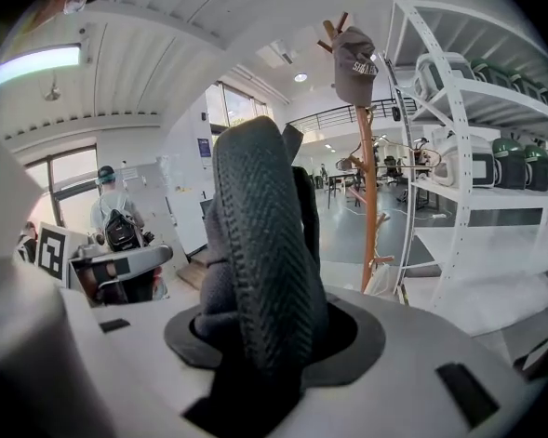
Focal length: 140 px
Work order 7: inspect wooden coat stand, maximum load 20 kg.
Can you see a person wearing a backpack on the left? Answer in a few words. Yes, there is one.
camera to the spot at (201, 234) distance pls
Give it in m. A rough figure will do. 2.4 m
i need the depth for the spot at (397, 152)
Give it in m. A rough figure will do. 3.1 m
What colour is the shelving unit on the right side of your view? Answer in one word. White
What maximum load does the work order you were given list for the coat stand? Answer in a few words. 20 kg
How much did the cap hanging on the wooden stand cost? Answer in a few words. Can't tell from the photo.
